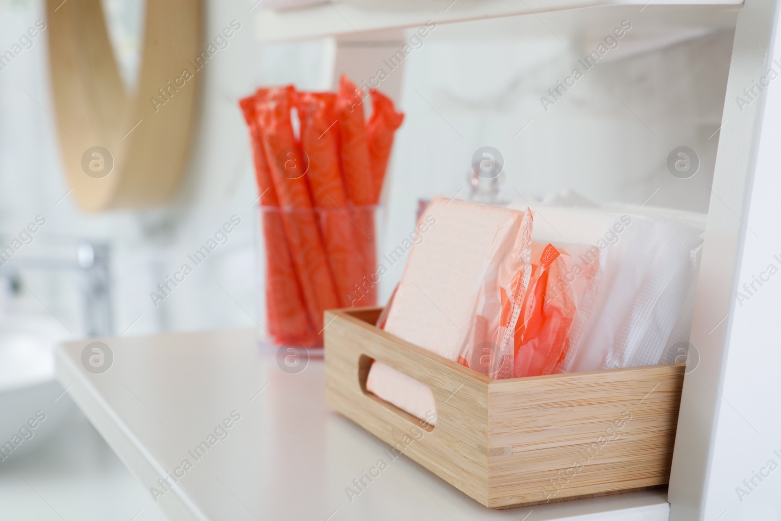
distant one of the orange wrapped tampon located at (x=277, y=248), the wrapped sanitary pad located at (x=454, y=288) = The orange wrapped tampon.
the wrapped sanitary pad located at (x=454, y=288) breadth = 7 cm.
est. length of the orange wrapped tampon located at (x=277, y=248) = 18 cm.
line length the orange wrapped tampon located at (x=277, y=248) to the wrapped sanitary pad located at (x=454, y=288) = 23 cm.
